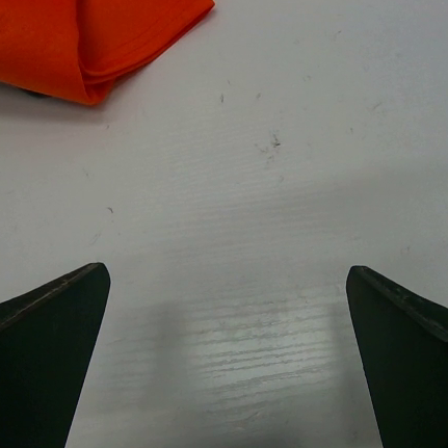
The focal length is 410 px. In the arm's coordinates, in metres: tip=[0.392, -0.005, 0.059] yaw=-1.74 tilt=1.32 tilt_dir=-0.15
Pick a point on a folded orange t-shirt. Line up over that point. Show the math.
Folded orange t-shirt: pixel (71, 25)
Spot straight below the gripper: (238, 303)
Gap right in the picture ≈ -0.084 m
Gap up in the picture ≈ 0.136 m
Picture right, in the arm's axes = (cos(yaw), sin(yaw)) = (cos(-1.74), sin(-1.74)) = (-0.168, -0.986)
Picture up, in the arm's axes = (-sin(yaw), cos(yaw)) = (0.986, -0.168)
Move = gap right * picture right + gap up * picture up = -0.084 * (-0.168, -0.986) + 0.136 * (0.986, -0.168) = (0.148, 0.060) m
Target = tip + move = (0.392, -0.005) + (0.148, 0.060) = (0.540, 0.055) m
Distance to move = sqrt(0.148^2 + 0.060^2) = 0.160 m
Already lined up (within 0.02 m)? 0.160 >= 0.02, so no
